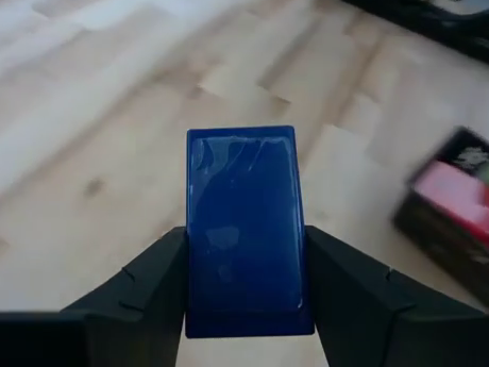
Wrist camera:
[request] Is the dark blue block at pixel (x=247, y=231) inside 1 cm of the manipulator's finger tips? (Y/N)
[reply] N
